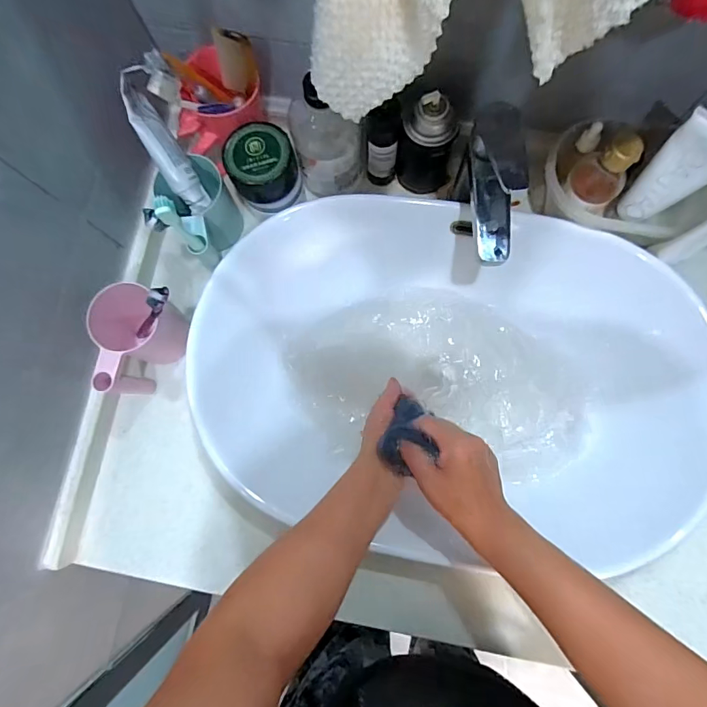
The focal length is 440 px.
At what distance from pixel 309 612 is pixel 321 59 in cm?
39.1

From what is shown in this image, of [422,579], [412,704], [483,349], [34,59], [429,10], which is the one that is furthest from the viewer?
[483,349]

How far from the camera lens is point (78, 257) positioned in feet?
1.531

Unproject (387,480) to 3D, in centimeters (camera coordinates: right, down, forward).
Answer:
(3.4, 12.7, 44.1)

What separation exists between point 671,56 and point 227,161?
17.98 inches

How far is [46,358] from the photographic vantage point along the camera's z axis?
0.451 metres

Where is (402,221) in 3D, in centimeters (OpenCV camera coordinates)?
(6.2, -16.8, 56.4)

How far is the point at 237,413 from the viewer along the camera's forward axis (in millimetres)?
507

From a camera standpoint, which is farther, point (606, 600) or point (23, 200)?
point (23, 200)

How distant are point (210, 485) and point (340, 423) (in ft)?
0.566

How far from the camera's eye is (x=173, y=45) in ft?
1.678

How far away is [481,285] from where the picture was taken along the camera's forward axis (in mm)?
578

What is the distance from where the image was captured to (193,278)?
0.583m

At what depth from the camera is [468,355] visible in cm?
58.3

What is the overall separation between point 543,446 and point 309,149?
45.2 centimetres

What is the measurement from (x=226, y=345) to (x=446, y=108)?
0.349 m

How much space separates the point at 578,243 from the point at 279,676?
53.0 cm

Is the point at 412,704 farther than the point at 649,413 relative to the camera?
No

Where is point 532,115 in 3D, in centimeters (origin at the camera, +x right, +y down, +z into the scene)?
(20.9, -27.8, 51.7)

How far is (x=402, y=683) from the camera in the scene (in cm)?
42.9

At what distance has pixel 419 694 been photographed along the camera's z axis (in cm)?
42.0

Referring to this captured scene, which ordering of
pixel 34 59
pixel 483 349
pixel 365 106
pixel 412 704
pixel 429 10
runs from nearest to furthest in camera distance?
1. pixel 429 10
2. pixel 365 106
3. pixel 34 59
4. pixel 412 704
5. pixel 483 349

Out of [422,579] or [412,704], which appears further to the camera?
[422,579]
